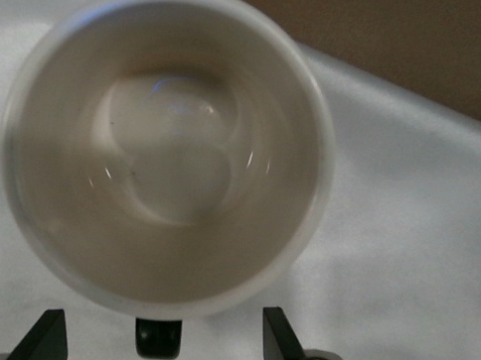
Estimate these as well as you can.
Input: What's the camera's distance to the cup at (169,134)? Give it in inches. Use a full sentence.
Output: The camera sees the cup at (169,134) at a depth of 7.7 in.
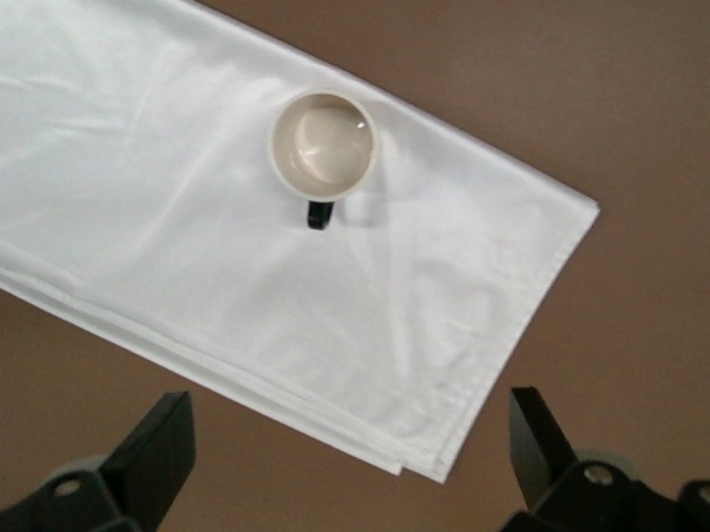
Input: What's the camera's distance to the cup at (324,136)? Give it in inches. Use a full sentence.
Output: The camera sees the cup at (324,136) at a depth of 21.4 in.
